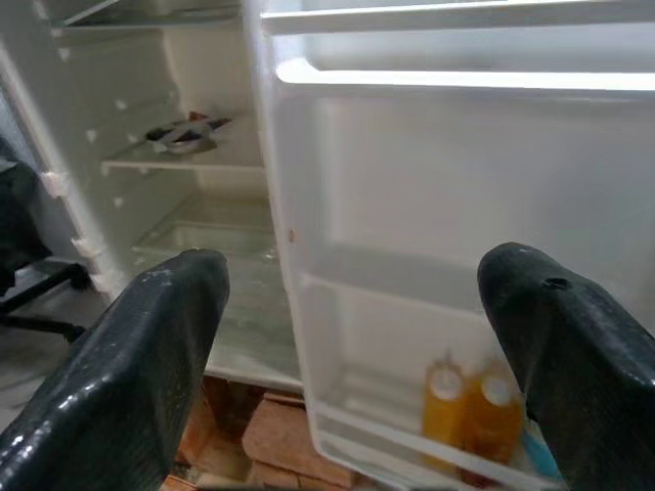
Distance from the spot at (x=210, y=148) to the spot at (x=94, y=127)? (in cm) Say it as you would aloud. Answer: twenty-one centimetres
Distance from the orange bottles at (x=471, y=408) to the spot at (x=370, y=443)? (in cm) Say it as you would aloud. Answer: fifteen centimetres
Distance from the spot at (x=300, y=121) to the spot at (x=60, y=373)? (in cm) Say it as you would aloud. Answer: thirty-four centimetres
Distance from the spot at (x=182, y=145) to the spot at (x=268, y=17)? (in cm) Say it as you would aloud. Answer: forty-three centimetres
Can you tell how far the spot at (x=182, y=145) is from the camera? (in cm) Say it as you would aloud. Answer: sixty-eight centimetres
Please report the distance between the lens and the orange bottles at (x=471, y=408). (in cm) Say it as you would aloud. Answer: fifty centimetres
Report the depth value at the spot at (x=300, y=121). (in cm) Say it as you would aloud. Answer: thirty-seven centimetres
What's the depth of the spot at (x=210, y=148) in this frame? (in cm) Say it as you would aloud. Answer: sixty-eight centimetres
